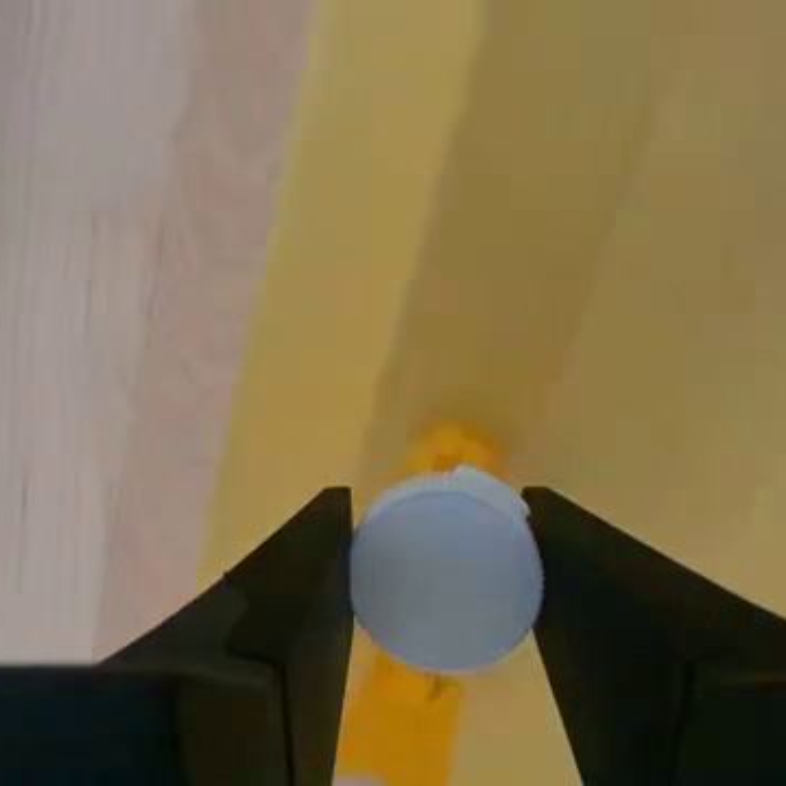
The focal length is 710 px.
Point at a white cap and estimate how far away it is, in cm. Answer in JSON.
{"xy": [446, 557], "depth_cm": 8.9}
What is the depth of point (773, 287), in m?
0.13
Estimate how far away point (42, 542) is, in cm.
19.1
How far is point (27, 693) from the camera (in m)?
0.04
